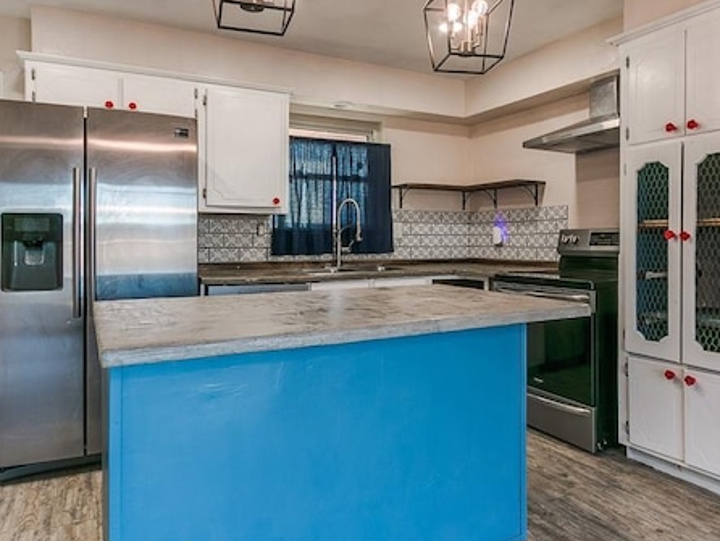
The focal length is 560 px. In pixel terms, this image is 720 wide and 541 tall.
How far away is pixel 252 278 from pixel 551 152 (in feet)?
8.08

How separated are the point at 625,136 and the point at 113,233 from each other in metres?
2.85

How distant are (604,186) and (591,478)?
6.55 ft

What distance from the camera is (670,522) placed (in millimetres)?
2392

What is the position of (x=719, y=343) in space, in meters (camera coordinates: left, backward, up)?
(-1.69, -2.55, -0.34)

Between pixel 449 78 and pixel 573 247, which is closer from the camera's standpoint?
pixel 573 247

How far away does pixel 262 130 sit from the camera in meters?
4.01

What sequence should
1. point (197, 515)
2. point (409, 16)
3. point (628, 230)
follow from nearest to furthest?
point (197, 515) < point (628, 230) < point (409, 16)

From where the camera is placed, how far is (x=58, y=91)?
3483 mm

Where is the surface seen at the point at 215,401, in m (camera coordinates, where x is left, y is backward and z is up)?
(0.40, -1.66, -0.37)

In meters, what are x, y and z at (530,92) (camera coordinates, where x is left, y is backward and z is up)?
(-1.29, -4.08, 1.35)

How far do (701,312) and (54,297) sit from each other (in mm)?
3272

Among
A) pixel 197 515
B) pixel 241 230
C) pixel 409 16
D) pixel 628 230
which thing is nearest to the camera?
pixel 197 515

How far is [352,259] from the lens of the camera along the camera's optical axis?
4.74 m

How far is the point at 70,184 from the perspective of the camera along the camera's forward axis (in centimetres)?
304

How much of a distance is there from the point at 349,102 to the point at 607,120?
6.85 ft

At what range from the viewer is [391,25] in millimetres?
3657

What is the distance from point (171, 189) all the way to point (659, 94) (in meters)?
2.68

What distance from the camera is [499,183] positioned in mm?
4504

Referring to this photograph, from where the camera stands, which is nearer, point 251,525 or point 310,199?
point 251,525

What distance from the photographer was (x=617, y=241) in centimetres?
339

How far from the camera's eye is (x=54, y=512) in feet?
8.85

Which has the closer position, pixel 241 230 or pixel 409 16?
pixel 409 16
